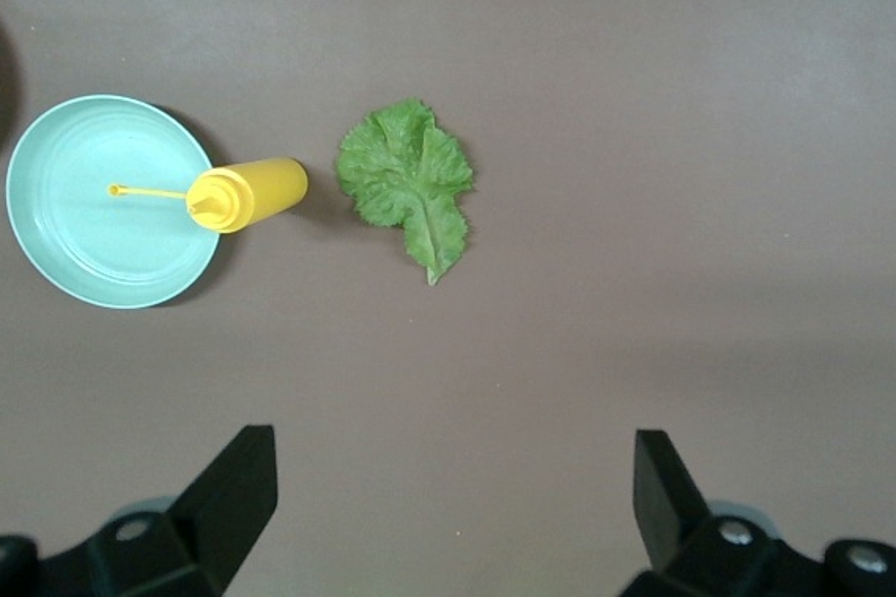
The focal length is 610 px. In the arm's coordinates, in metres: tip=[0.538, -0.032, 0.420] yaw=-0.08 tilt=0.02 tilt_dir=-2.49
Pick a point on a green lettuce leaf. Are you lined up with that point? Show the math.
Green lettuce leaf: pixel (405, 170)
Going straight down, the gripper lands at: (493, 227)
Offset right in the picture ~ -0.079 m
Offset up in the picture ~ 0.055 m
Picture right, in the arm's axes = (cos(yaw), sin(yaw)) = (cos(-0.08), sin(-0.08)) = (0.997, -0.080)
Picture up, in the arm's axes = (-sin(yaw), cos(yaw)) = (0.080, 0.997)
Move = offset right * picture right + offset up * picture up = -0.079 * (0.997, -0.080) + 0.055 * (0.080, 0.997) = (-0.074, 0.061) m
Goal = tip + move = (0.538, -0.032) + (-0.074, 0.061) = (0.464, 0.029) m
Distance to move = sqrt((-0.074)**2 + 0.061**2) = 0.096 m
Lined up (within 0.02 m)? 0.096 >= 0.02, so no
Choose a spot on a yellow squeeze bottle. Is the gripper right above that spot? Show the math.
Yellow squeeze bottle: pixel (230, 199)
Going straight down, the gripper lands at: (493, 227)
Offset right in the picture ~ -0.181 m
Offset up in the picture ~ 0.043 m
Picture right, in the arm's axes = (cos(yaw), sin(yaw)) = (cos(-0.08), sin(-0.08)) = (0.997, -0.080)
Picture up, in the arm's axes = (-sin(yaw), cos(yaw)) = (0.080, 0.997)
Move = offset right * picture right + offset up * picture up = -0.181 * (0.997, -0.080) + 0.043 * (0.080, 0.997) = (-0.177, 0.057) m
Goal = tip + move = (0.538, -0.032) + (-0.177, 0.057) = (0.361, 0.025) m
Distance to move = sqrt((-0.177)**2 + 0.057**2) = 0.186 m
Lined up (within 0.02 m)? 0.186 >= 0.02, so no
